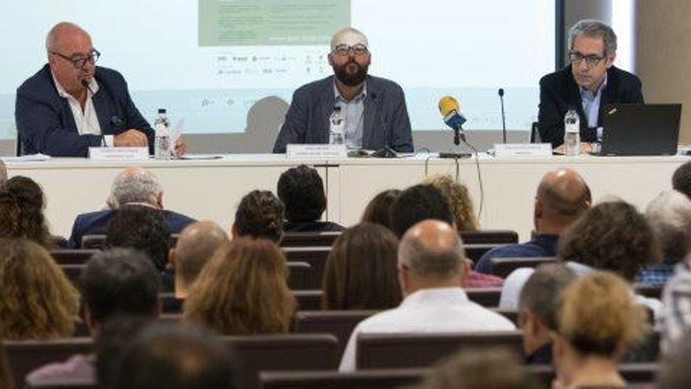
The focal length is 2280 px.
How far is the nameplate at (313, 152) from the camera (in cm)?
1206.7
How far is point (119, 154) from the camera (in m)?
11.877
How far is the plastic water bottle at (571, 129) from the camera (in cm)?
1228.7
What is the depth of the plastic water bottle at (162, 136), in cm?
1219.2
